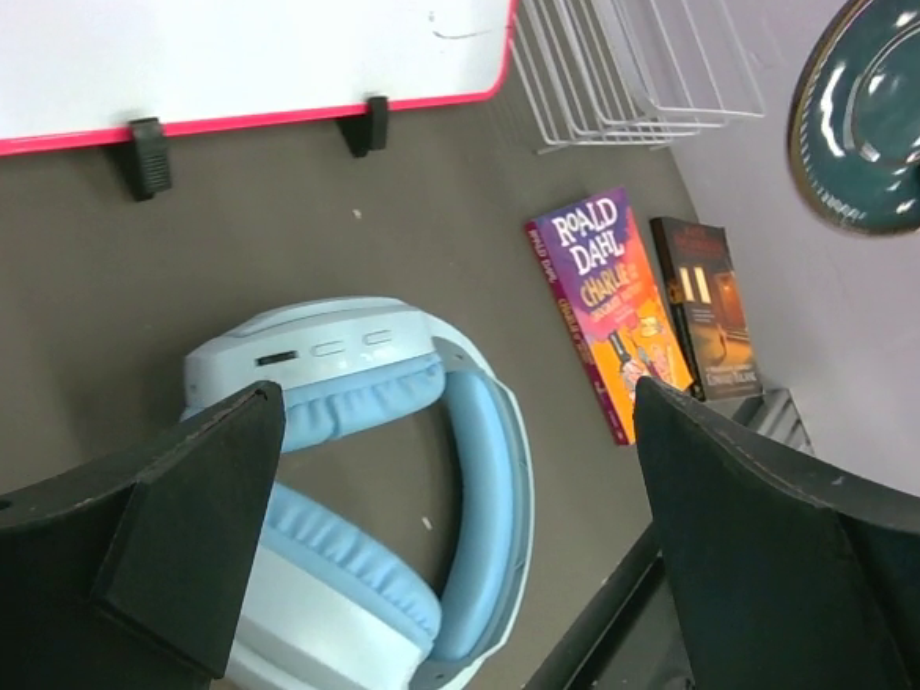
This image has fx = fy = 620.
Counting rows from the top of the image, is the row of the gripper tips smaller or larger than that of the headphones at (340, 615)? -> Smaller.
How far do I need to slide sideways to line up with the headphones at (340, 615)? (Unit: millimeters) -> 37 mm to the left.
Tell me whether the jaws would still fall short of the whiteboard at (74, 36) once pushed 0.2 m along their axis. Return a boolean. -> False
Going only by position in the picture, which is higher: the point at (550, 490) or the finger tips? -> The finger tips.
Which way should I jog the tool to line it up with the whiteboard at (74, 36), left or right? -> Left.
